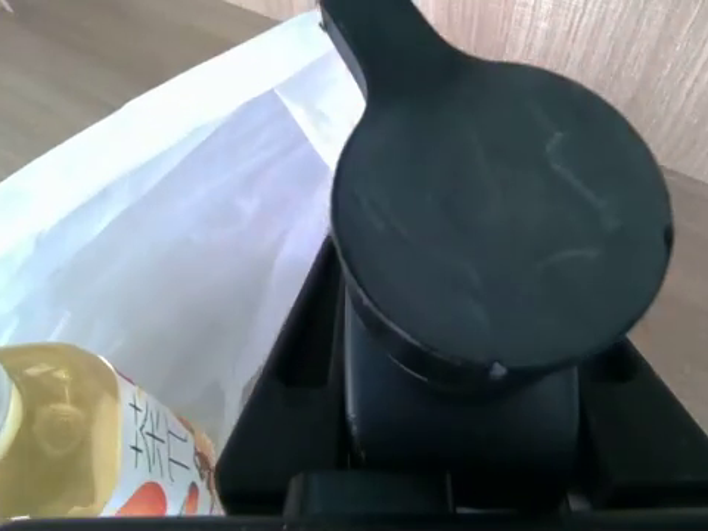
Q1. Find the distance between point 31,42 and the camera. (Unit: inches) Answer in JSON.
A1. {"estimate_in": 21}

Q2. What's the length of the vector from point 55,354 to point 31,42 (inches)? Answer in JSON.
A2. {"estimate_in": 21}

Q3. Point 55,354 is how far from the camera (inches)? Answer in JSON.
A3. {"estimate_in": 6}

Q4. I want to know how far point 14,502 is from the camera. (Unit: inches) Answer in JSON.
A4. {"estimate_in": 5}

